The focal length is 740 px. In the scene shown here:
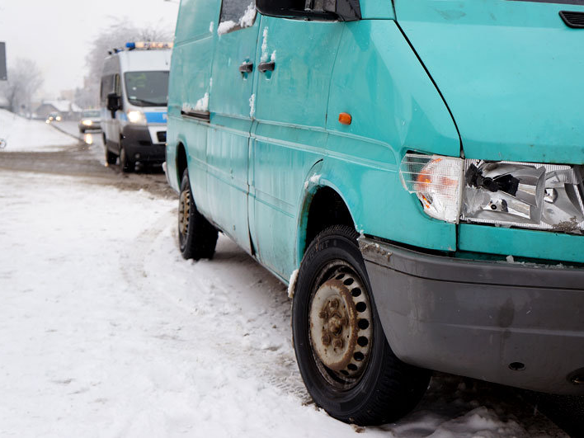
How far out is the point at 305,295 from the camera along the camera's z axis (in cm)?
345

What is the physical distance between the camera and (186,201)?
260 inches

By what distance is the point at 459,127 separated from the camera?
248 centimetres

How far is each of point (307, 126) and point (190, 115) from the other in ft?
9.18

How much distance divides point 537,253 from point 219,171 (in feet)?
9.72

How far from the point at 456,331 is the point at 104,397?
1.80 metres

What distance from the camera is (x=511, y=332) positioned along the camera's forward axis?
245 cm

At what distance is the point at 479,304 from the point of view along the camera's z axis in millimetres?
2455

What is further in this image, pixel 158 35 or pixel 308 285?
pixel 158 35

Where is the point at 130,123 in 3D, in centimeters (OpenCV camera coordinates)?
(-325, -193, 1490)

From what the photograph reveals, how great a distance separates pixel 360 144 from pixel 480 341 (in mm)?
924

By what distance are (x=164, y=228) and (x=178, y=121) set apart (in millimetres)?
2079

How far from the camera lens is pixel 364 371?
10.1ft

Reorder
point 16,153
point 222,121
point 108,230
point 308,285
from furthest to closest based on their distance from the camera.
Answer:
point 16,153, point 108,230, point 222,121, point 308,285

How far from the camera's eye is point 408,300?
2585 mm

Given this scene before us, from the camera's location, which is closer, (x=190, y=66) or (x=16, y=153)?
(x=190, y=66)

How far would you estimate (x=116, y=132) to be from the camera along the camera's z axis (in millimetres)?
15982

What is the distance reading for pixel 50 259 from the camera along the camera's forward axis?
6.58m

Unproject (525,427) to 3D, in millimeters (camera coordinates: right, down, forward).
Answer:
(1008, 902, 3174)

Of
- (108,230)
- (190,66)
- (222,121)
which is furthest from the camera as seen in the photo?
(108,230)

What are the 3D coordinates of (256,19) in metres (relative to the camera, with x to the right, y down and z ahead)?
(-0.20, -1.15, 4.25)

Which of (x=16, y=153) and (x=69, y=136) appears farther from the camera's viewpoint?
(x=69, y=136)

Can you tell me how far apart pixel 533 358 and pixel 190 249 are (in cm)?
446
